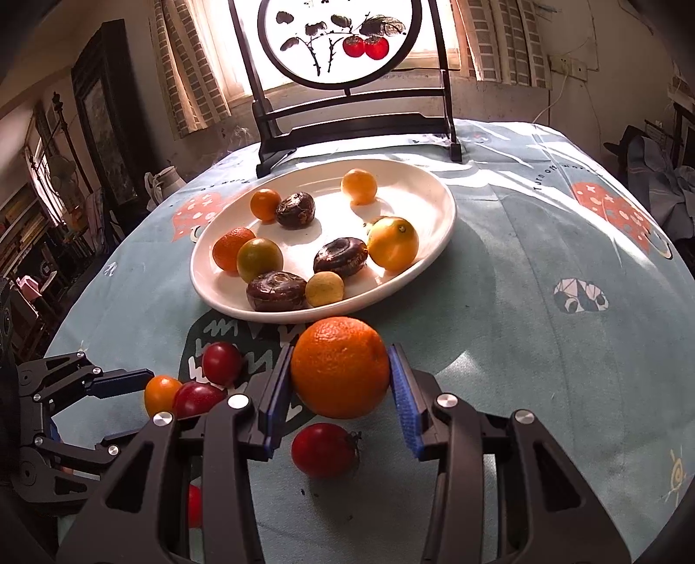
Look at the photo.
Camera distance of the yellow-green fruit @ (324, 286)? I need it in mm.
Maybe 170 mm.

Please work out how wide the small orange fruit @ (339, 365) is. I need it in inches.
Probably around 1.6 in.

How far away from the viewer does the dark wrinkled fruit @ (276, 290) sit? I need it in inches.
Roughly 6.7 in from the viewpoint.

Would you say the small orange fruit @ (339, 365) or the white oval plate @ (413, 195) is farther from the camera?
My answer is the white oval plate.

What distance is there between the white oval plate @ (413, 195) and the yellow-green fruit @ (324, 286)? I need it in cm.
I get 16.5 cm.

